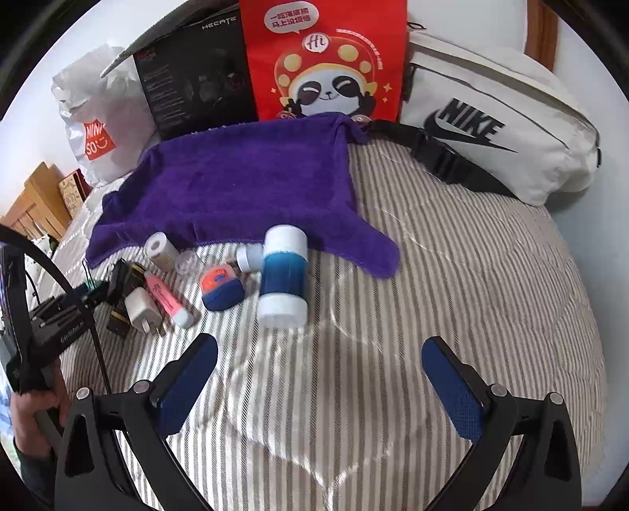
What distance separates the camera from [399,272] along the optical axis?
20.3cm

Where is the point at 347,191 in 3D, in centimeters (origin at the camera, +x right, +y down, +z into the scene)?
(2.6, -6.9, 21.0)

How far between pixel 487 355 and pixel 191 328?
0.821ft

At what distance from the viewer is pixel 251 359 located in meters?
0.168

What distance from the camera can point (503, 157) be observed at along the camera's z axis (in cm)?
23.0

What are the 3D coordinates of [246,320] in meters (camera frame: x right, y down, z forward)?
(-0.058, 0.043, 0.185)

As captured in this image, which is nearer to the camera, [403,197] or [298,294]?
[298,294]

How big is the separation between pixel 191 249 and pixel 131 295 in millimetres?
81

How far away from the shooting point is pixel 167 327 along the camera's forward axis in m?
0.183

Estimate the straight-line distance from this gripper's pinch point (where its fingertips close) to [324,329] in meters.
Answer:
0.051

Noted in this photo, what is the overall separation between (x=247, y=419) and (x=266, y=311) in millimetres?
81

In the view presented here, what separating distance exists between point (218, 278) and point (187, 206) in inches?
5.53

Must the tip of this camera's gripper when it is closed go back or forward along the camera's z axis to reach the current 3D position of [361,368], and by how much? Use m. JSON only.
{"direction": "forward", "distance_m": 0.031}

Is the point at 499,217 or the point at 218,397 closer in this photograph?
the point at 218,397

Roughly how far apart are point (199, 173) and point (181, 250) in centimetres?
14.2

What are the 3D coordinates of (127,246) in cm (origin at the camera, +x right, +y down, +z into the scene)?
(-24.8, -2.7, 24.0)

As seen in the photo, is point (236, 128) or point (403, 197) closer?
point (403, 197)

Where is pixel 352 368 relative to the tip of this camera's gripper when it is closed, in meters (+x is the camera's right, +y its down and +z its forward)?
(0.022, 0.035, 0.032)

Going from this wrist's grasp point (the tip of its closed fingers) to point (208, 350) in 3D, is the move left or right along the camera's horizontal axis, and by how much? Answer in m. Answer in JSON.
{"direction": "left", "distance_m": 0.050}

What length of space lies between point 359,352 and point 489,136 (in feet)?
1.028

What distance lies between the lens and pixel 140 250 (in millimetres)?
236

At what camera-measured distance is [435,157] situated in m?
0.263

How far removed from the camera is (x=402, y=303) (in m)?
0.186

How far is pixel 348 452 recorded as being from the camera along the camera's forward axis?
126 millimetres

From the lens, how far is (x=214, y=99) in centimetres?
30.7

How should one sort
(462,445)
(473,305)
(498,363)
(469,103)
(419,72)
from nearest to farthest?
(462,445) → (498,363) → (473,305) → (469,103) → (419,72)

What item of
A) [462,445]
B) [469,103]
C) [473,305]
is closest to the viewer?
[462,445]
